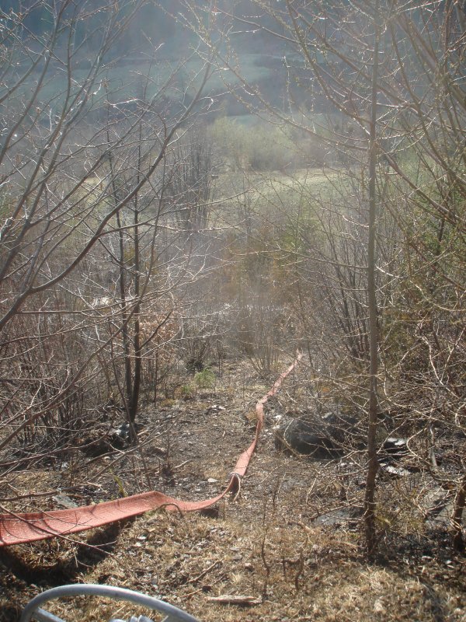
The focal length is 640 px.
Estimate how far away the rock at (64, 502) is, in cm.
459.8
